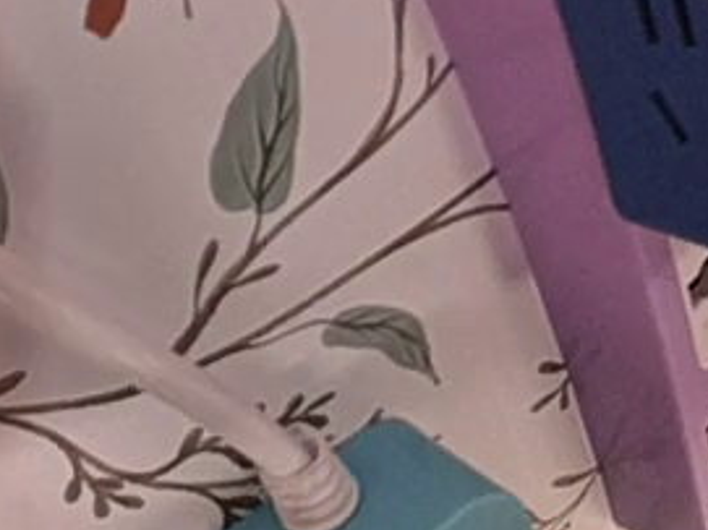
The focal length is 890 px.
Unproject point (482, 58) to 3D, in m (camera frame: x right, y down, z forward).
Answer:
(0.021, -0.033, 0.141)

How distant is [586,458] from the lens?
0.19 meters

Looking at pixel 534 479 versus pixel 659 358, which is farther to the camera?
pixel 534 479

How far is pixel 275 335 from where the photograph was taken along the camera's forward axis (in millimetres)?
142

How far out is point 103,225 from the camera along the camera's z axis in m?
0.12

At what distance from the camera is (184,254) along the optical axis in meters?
0.13

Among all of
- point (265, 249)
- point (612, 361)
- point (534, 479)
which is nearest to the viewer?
point (265, 249)

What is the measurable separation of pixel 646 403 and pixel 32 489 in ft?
0.36

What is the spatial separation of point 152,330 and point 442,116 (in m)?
0.06

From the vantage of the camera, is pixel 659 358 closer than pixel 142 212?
No

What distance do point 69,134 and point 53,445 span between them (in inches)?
1.84

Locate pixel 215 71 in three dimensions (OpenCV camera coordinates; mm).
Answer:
(-20, -28, 127)

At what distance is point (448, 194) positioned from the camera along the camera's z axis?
6.07 inches

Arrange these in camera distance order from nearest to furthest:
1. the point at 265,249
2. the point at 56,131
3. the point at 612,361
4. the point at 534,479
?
the point at 56,131
the point at 265,249
the point at 612,361
the point at 534,479

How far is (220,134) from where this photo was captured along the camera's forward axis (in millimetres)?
130

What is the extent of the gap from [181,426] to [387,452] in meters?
0.03

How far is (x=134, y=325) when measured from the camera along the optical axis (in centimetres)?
13.0

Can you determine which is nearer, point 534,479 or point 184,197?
point 184,197

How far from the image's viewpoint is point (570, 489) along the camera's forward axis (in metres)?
0.19

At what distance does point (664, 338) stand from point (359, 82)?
2.65 inches

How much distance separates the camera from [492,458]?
0.573 feet

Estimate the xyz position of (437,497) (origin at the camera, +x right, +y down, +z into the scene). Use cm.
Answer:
(1.3, 3.6, 13.5)

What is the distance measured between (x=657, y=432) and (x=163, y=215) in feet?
0.33
